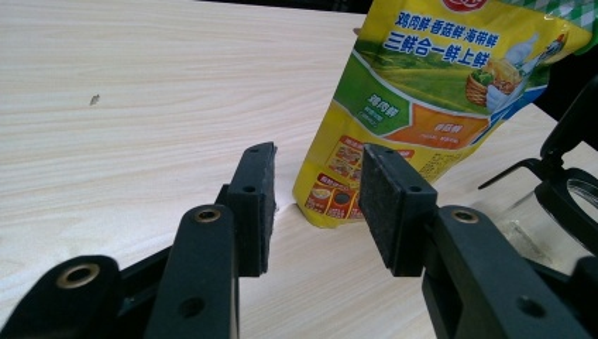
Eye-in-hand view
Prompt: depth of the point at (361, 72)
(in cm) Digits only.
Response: 15.7

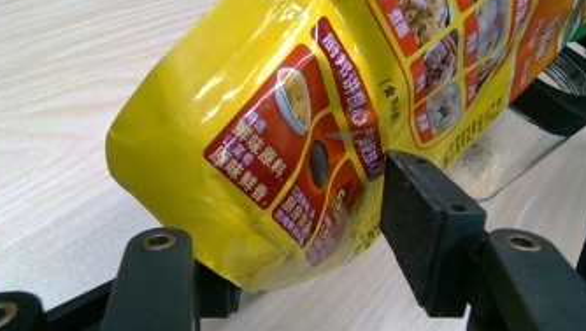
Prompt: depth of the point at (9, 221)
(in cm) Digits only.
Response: 15.2

